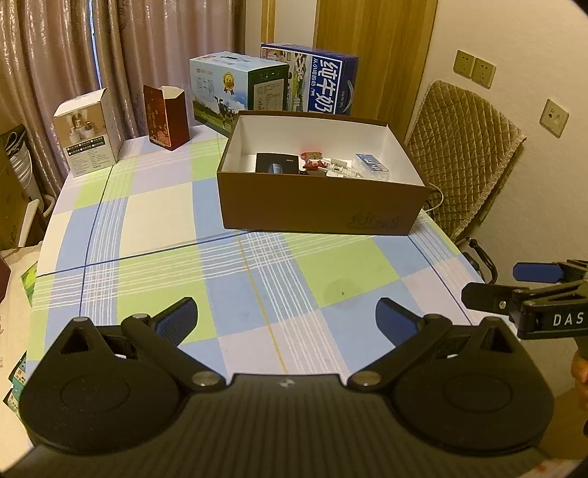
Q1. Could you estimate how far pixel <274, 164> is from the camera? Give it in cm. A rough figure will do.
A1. 48 centimeters

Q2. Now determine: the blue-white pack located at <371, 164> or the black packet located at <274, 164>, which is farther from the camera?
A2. The blue-white pack

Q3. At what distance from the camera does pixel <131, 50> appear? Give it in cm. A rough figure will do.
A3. 101 centimeters

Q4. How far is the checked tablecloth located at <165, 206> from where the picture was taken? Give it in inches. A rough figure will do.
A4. 20 inches

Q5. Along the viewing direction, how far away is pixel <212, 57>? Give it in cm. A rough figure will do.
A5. 61 centimeters

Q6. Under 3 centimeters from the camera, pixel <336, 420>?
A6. No

